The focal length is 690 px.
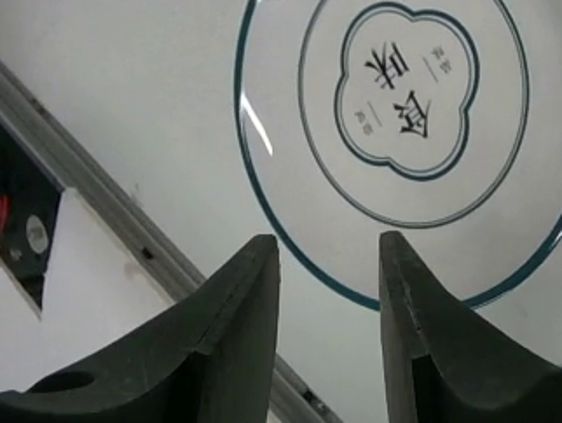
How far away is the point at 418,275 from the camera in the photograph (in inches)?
4.47

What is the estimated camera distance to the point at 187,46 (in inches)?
15.48

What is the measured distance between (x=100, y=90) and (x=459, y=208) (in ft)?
0.917

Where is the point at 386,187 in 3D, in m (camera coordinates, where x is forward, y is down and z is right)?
(0.305, -0.011, 0.047)

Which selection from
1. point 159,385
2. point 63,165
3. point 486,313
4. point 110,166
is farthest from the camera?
point 63,165

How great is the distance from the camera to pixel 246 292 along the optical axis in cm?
10.9

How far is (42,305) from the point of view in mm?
572

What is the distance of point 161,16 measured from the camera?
1.331 feet

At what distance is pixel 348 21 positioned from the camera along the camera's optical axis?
30.4cm

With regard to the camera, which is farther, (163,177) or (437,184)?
(163,177)

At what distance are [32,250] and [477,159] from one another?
0.406 metres

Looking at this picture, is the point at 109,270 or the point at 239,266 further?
the point at 109,270

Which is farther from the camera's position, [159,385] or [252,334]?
[252,334]

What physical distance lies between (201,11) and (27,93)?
222 millimetres

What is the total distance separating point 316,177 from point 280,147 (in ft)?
0.093

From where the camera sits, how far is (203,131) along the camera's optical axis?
0.396 m

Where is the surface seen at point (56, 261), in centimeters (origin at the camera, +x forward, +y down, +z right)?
(54.2, 3.6, -16.7)

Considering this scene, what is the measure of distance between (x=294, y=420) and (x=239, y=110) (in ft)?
0.555

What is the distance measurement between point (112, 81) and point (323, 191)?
193 mm

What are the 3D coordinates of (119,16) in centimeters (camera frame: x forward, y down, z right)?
(43.6, -12.2, -10.1)

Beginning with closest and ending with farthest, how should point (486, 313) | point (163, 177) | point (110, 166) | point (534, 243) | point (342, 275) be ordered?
point (534, 243) < point (486, 313) < point (342, 275) < point (163, 177) < point (110, 166)

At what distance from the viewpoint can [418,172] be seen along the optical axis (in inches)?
11.46

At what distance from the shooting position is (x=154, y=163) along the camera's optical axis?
17.17 inches
